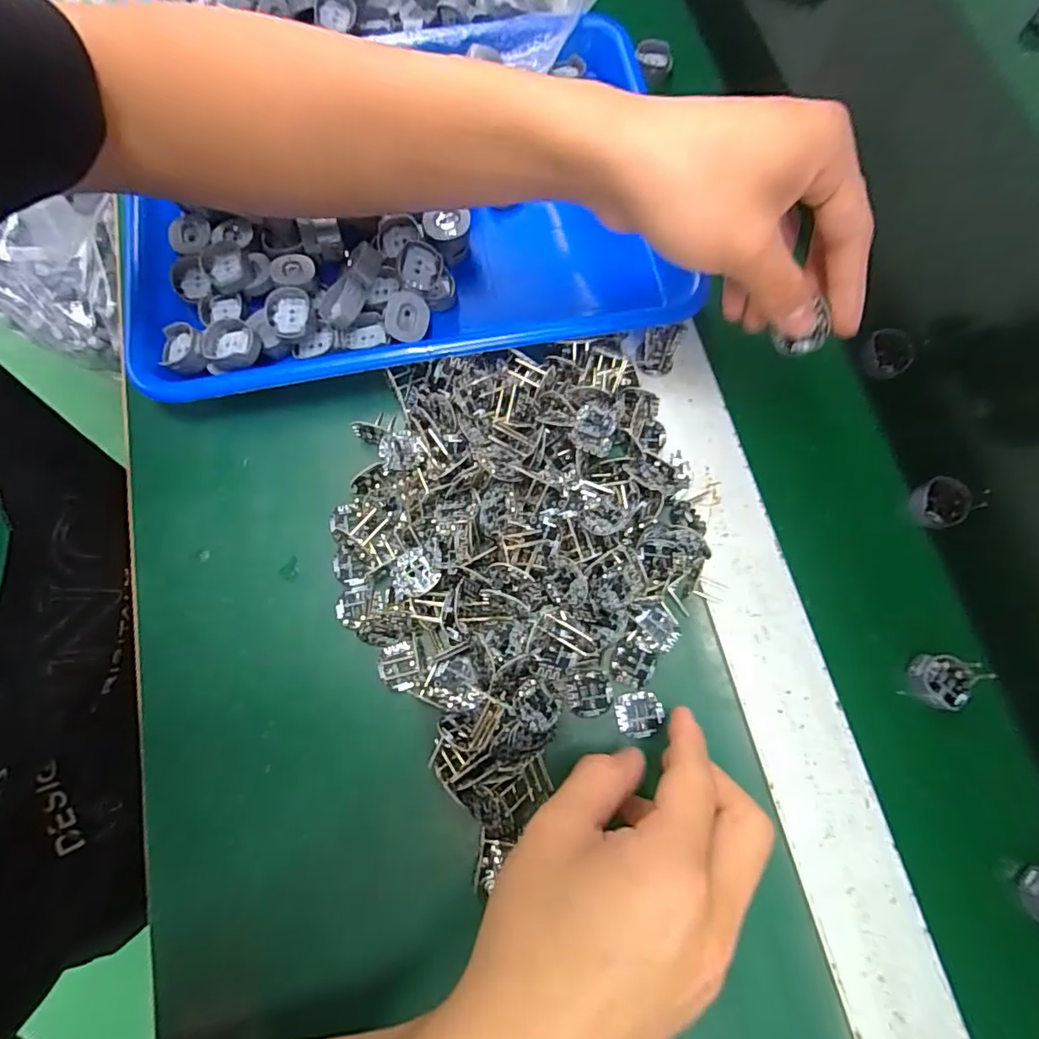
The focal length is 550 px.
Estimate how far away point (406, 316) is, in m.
0.315
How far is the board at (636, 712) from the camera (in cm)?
27.9
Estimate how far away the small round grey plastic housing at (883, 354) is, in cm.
34.6
